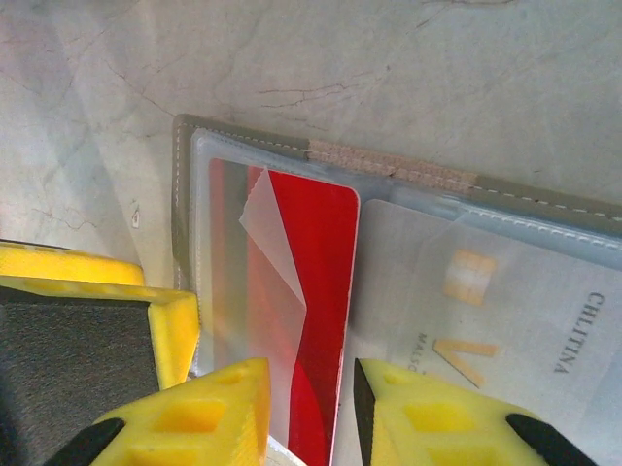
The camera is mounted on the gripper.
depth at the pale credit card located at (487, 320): 3.2 inches
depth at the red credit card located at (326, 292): 3.8 inches
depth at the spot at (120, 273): 6.6 inches
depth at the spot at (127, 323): 3.9 inches
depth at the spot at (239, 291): 4.7 inches
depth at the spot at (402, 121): 3.7 inches
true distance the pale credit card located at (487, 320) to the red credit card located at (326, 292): 1.5 inches
